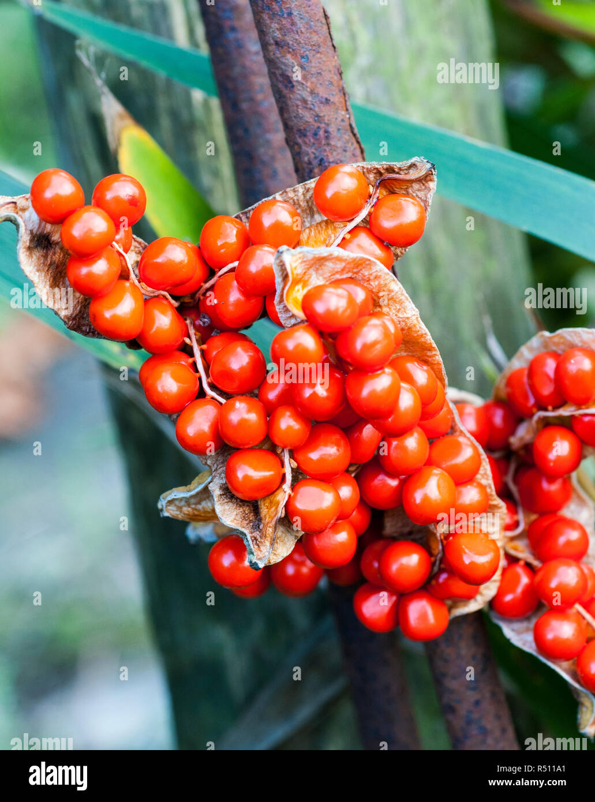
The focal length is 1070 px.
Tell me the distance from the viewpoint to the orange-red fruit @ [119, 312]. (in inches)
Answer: 6.0 in.
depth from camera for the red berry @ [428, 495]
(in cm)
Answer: 16.0 cm.
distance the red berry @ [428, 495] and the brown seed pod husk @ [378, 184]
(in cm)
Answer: 4.7 cm.
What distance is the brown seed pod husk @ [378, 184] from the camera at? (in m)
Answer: 0.159 m.
